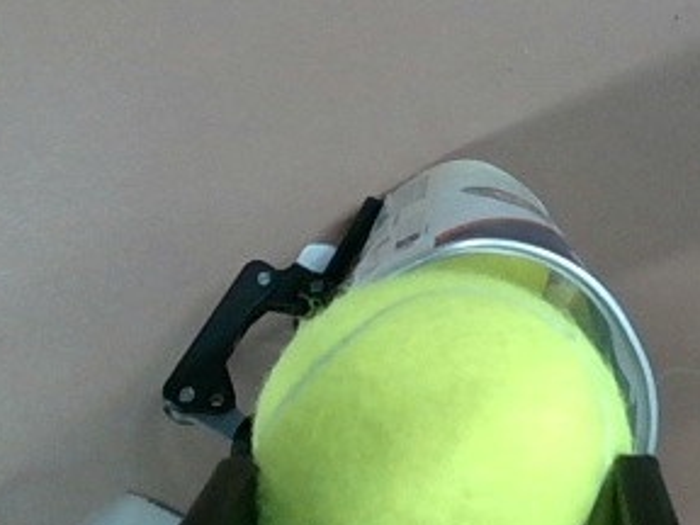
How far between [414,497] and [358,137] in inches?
10.42

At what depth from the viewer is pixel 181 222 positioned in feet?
1.351

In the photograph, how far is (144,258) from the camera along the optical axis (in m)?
0.417

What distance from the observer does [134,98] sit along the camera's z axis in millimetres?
401

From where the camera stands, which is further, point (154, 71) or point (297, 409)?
point (154, 71)

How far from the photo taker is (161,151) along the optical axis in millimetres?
406

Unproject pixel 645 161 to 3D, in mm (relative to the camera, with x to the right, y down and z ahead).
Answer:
(125, -42, 385)

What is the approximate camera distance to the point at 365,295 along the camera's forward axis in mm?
165

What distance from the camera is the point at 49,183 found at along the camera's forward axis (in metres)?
0.413

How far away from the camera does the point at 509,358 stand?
150 millimetres

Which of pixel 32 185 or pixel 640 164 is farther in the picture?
pixel 32 185

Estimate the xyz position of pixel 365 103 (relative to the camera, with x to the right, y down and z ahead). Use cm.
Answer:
(0.7, -6.7, 39.2)

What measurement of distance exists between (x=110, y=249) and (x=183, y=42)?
0.304 ft

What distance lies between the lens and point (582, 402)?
0.150 m

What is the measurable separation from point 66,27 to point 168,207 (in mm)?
84

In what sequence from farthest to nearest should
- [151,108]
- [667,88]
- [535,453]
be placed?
[151,108]
[667,88]
[535,453]

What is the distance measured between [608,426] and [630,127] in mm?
256

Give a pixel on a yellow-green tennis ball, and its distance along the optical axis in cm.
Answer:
(433, 480), 14.6 cm
